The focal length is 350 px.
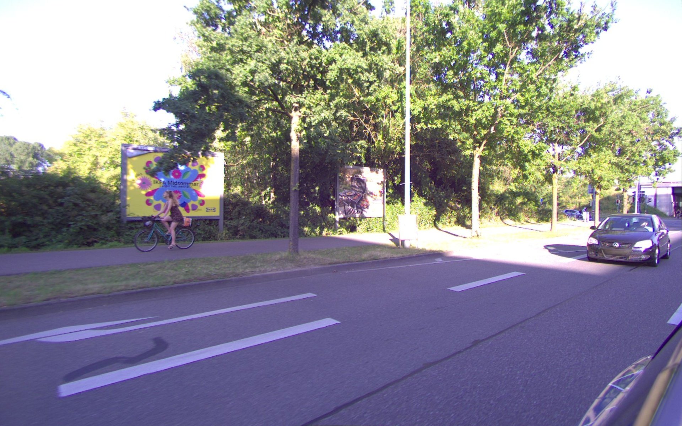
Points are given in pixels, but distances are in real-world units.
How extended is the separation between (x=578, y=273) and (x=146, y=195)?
14473mm

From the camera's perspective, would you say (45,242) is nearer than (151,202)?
Yes

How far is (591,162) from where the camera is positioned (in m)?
23.8

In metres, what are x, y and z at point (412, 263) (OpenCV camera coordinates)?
(2.10, 1.45, 9.69)

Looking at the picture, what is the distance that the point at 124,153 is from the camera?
13433 millimetres

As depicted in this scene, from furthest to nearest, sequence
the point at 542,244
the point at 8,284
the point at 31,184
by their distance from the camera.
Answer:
the point at 542,244 → the point at 31,184 → the point at 8,284

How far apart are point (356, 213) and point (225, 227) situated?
7.99 meters

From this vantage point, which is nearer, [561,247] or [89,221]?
[89,221]

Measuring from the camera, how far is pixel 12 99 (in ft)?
34.7

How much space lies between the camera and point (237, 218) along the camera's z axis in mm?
15634

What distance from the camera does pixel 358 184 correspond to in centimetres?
2038

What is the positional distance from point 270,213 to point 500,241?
10305 mm

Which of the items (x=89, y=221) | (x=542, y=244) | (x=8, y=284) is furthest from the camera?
(x=542, y=244)

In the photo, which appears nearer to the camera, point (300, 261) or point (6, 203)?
point (300, 261)

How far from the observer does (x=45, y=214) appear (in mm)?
12115

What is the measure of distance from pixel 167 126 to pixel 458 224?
2132cm

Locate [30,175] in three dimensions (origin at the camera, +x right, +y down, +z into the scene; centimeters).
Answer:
(-1131, -117, 1305)

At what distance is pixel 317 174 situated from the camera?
22223 mm

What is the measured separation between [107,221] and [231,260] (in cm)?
676

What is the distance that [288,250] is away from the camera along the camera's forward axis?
959 cm

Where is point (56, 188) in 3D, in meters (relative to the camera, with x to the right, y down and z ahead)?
(-9.71, -0.69, 12.24)

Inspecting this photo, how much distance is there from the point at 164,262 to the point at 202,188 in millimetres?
7308

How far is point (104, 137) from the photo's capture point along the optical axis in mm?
19387
